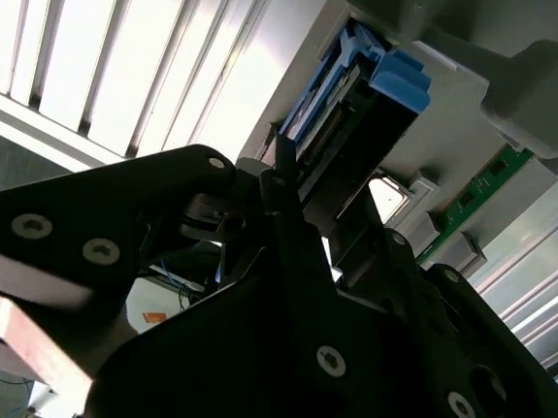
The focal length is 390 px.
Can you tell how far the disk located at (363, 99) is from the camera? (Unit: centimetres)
Its depth is about 10.7 centimetres.
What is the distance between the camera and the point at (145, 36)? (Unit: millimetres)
252 millimetres, roughly.
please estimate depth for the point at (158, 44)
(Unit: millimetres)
Somewhere near 254 millimetres.
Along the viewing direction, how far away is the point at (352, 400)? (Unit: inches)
I'd say 2.5 inches.
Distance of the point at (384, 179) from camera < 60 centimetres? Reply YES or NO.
YES
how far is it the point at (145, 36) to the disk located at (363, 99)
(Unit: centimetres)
Somewhere around 20.2 centimetres.
